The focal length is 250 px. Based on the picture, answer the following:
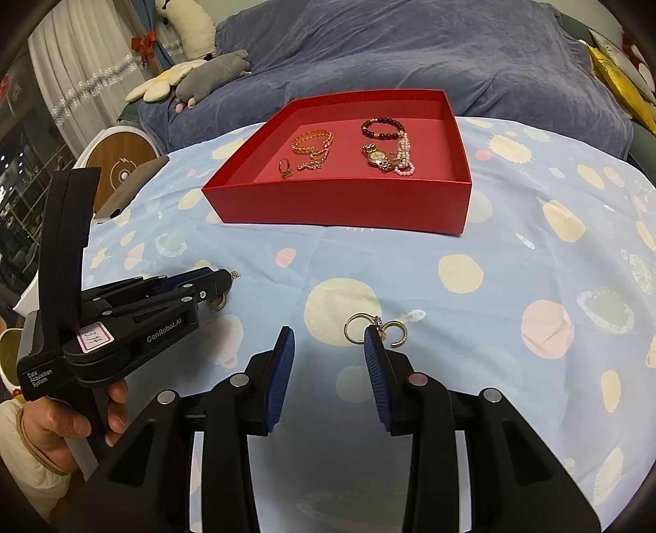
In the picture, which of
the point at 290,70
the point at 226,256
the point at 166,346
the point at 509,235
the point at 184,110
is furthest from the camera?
the point at 184,110

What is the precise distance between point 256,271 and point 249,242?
0.124ft

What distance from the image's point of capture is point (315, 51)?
0.86m

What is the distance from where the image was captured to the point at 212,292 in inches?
6.80

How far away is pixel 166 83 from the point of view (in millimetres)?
845

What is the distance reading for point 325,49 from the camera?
83.7 centimetres

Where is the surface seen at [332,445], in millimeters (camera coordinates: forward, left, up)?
(116, -2, -101)

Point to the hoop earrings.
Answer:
[403,331]

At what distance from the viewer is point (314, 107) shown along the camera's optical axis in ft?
1.12

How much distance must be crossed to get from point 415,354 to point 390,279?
5.6 cm

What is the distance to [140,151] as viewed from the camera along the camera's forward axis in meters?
0.88

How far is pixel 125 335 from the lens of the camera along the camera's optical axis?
0.274 feet

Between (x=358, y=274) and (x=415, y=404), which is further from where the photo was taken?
(x=358, y=274)

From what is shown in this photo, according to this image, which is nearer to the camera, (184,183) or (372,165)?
(372,165)

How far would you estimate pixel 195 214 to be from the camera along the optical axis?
0.29 m

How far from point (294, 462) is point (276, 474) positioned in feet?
0.05

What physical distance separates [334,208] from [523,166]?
238 mm

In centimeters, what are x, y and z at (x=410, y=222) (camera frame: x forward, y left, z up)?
(18.5, -6.3, 3.3)
